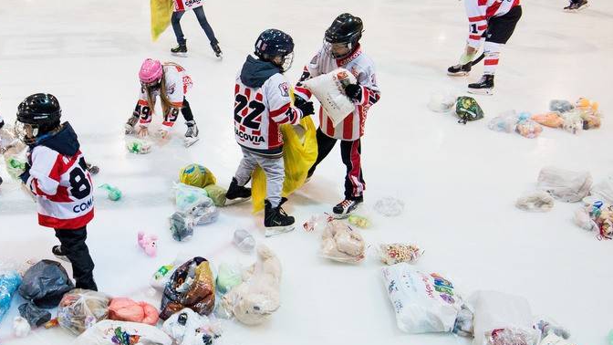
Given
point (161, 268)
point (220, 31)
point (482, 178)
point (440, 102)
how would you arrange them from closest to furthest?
point (161, 268)
point (482, 178)
point (440, 102)
point (220, 31)

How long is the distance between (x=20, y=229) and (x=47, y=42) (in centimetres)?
543

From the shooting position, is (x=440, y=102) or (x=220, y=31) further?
(x=220, y=31)

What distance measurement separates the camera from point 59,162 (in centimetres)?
292

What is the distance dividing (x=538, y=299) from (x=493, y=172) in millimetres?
1855

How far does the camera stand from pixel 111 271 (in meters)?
3.64

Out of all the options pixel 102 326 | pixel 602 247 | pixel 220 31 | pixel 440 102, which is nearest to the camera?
pixel 102 326

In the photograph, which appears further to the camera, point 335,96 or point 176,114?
point 176,114

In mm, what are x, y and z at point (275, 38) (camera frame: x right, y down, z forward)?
(-204, -883, 3703)

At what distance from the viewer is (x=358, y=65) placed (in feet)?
13.4

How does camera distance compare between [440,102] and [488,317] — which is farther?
[440,102]

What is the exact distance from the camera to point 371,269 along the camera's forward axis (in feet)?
12.5

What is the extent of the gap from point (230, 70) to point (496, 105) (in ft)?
11.3

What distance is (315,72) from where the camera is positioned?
4.42 metres

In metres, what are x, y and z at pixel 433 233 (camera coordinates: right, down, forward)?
(0.96, 0.46, 4.28)

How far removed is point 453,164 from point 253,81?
245 cm

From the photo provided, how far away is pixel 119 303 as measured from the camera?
315 cm

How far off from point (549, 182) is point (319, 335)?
2761 millimetres

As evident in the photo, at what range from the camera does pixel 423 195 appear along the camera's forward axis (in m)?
4.82

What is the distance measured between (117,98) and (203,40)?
9.24 ft

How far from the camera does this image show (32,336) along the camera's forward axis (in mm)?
3053

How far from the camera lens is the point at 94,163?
16.4 feet

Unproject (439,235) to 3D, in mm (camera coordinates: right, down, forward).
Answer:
(998, 472, 4267)
